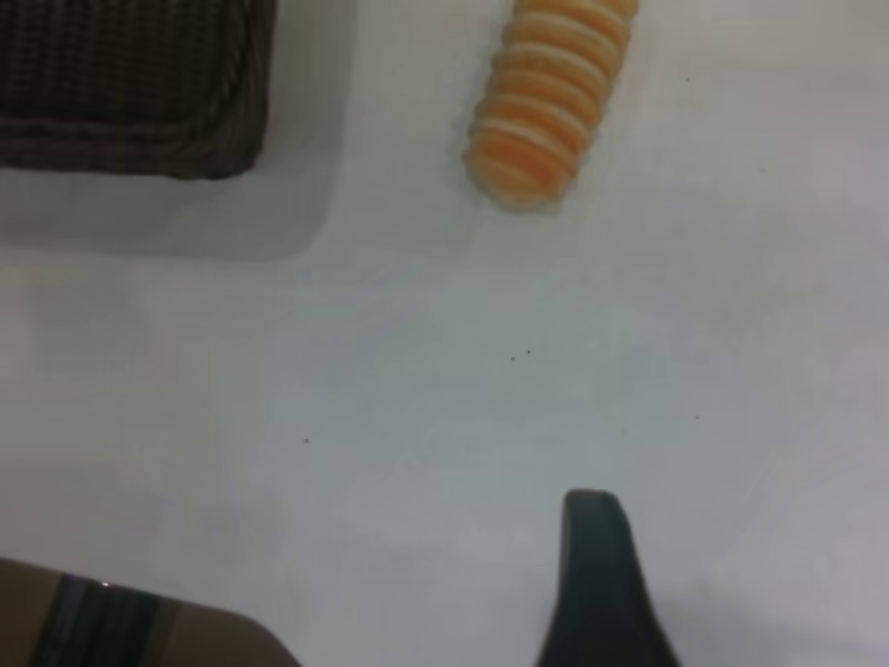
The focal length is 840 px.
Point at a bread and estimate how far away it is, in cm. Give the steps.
Pixel: (553, 97)
Edges: (490, 73), (603, 114)
Size in the image = sqrt((603 - 490)^2 + (114 - 73)^2) = 120 px
True size: about 6.1 cm
Distance = focal length * true size / size in the image = 840 * 6.1 / 120 = 42.7 cm
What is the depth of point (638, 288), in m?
0.434
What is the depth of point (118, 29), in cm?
46.7
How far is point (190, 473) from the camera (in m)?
0.427
